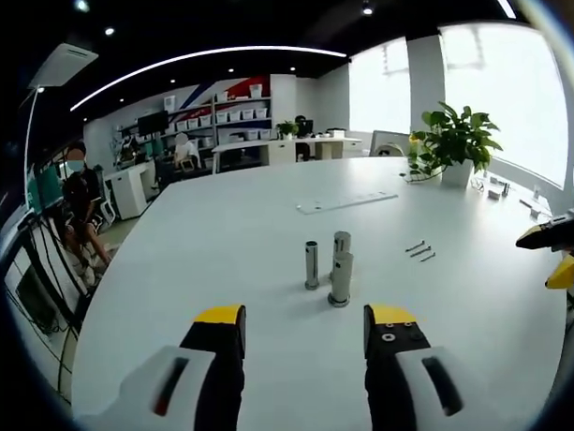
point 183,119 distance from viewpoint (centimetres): 430
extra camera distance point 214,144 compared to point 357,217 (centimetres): 426
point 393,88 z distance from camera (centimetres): 254
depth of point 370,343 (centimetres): 7
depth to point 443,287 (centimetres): 19
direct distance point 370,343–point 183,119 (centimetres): 571
